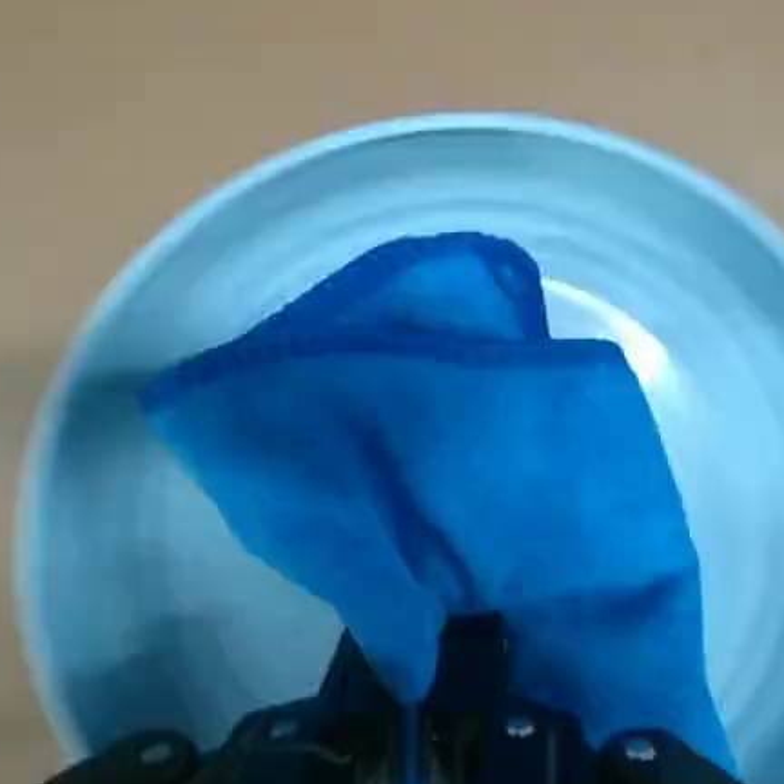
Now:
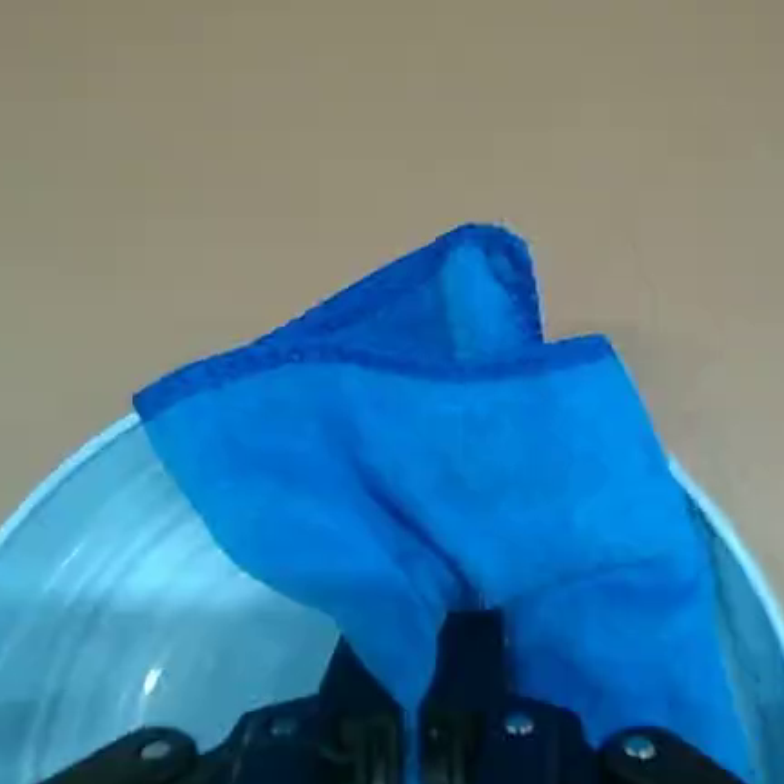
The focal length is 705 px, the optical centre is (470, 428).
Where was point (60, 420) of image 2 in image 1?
[61, 260]
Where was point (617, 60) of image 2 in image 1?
out of view
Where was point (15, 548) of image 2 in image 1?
[73, 415]
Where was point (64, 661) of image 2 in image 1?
[155, 507]
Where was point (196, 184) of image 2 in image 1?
out of view
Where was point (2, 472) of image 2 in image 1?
[21, 329]
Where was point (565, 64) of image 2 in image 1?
out of view
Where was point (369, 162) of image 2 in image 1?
out of view
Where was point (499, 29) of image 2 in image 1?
out of view
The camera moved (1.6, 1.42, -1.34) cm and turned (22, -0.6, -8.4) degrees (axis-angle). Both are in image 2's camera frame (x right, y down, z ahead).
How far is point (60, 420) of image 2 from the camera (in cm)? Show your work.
Match in image 1: (61, 260)
Lens distortion: small
With the camera's turn undone = (61, 260) rotated by (-22, 0.6, 8.4) degrees = (92, 478)
Disparity in y = 478 − 420 = 58 px
Pixels from centre = 478 − 428 = 50 px
Depth = (focal length × move down − pixels from centre × move ahead) / disparity = (705 × 1.42 − 50 × (-1.34)) / 58 = (1001.1 − (-67)) / 58 = 1068.1 / 58 = 18.4 cm
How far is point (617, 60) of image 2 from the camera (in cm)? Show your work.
Match in image 1: out of view, so can't triangulate
Estimated depth ≈ 22.9 cm
